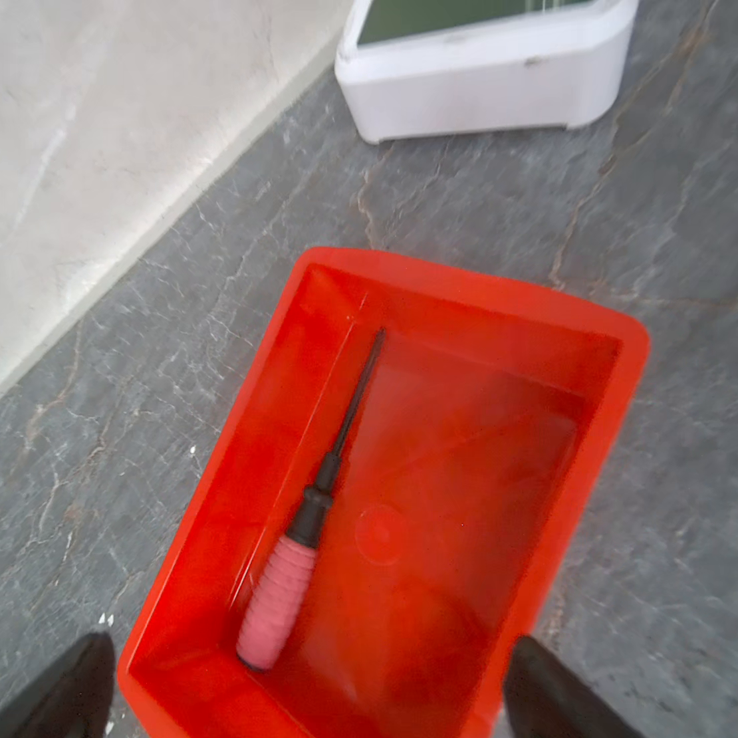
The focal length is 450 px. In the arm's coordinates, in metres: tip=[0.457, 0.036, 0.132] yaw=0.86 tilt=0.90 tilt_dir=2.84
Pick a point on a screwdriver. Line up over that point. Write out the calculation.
Screwdriver: at (299, 546)
Going straight down, the gripper lands at: (432, 603)
Offset right in the image: about -0.056 m
Offset up in the image: about 0.023 m
Image right, in the arm's axes = (cos(yaw), sin(yaw)) = (cos(0.86), sin(0.86)) = (0.652, 0.758)
Image up, in the arm's axes = (-sin(yaw), cos(yaw)) = (-0.758, 0.652)
Move = offset right * image right + offset up * image up = -0.056 * (0.652, 0.758) + 0.023 * (-0.758, 0.652) = (-0.054, -0.027) m
Target = tip + move = (0.457, 0.036) + (-0.054, -0.027) = (0.403, 0.009) m
Distance to move = sqrt((-0.054)^2 + (-0.027)^2) = 0.060 m
Lined up before the move (within 0.02 m)? 0.060 >= 0.02, so no
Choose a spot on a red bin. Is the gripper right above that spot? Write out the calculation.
Red bin: at (625, 386)
Going straight down, the gripper lands at: (432, 603)
Offset right in the image: about 0.077 m
Offset up in the image: about 0.062 m
Image right, in the arm's axes = (cos(yaw), sin(yaw)) = (cos(0.86), sin(0.86)) = (0.652, 0.758)
Image up, in the arm's axes = (-sin(yaw), cos(yaw)) = (-0.758, 0.652)
Move = offset right * image right + offset up * image up = 0.077 * (0.652, 0.758) + 0.062 * (-0.758, 0.652) = (0.003, 0.099) m
Target = tip + move = (0.457, 0.036) + (0.003, 0.099) = (0.460, 0.135) m
Distance to move = sqrt(0.003^2 + 0.099^2) = 0.099 m
Lined up (within 0.02 m)? 0.099 >= 0.02, so no
